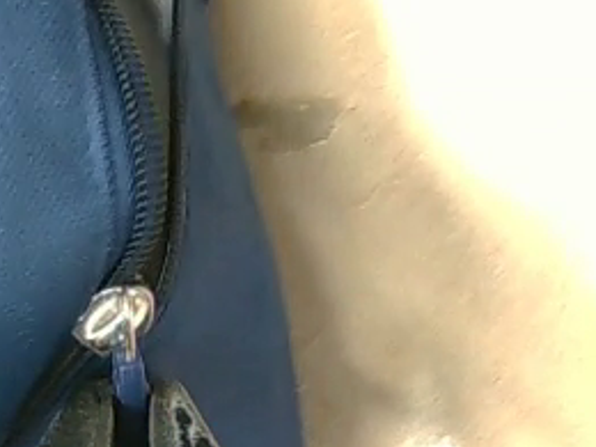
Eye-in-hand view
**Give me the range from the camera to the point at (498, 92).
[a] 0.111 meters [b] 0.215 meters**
b

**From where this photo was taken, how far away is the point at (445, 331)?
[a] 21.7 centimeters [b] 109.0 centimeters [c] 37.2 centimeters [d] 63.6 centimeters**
a

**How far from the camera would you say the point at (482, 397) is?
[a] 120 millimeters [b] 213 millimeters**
b

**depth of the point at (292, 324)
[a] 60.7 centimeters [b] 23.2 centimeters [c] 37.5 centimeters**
b

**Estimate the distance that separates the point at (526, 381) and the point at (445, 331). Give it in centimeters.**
2.1 centimeters.

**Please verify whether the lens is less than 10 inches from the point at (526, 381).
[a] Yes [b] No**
a

